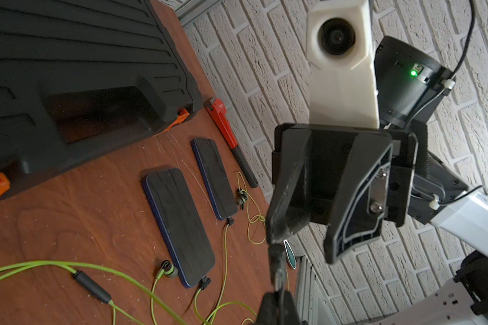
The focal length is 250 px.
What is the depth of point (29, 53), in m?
0.168
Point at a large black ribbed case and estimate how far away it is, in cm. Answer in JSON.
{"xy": [60, 77], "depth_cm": 18.2}
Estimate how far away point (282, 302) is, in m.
0.084
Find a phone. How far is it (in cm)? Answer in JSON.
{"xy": [166, 191], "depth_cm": 33.3}
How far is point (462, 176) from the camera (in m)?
0.633
